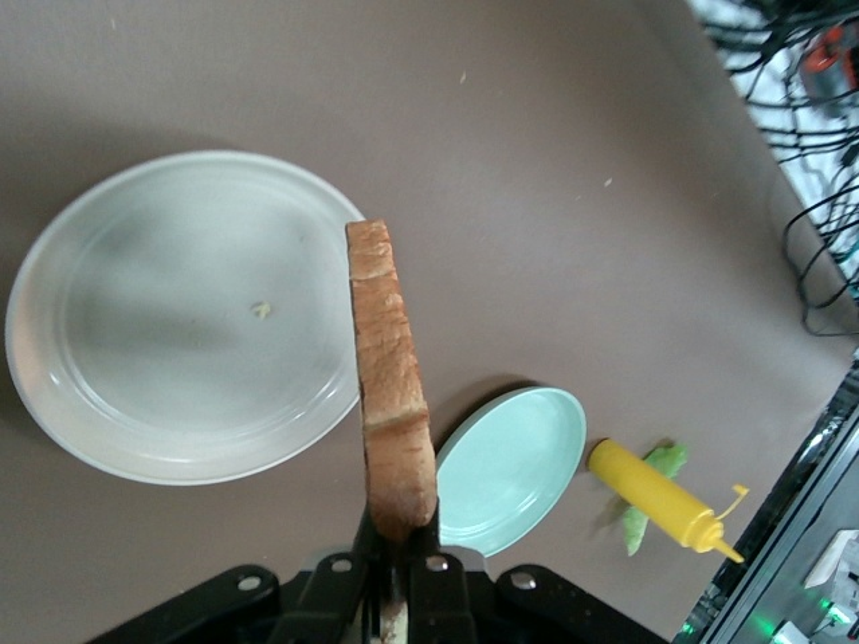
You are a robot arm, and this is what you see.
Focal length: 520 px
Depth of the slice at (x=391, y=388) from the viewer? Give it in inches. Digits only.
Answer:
5.7
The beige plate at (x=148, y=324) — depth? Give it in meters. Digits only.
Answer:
0.277
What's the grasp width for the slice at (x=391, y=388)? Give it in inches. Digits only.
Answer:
0.7
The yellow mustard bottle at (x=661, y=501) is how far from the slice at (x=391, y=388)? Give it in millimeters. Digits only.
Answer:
521
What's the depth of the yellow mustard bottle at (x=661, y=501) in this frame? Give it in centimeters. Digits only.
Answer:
56.2
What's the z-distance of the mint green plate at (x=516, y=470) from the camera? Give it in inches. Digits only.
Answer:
21.3
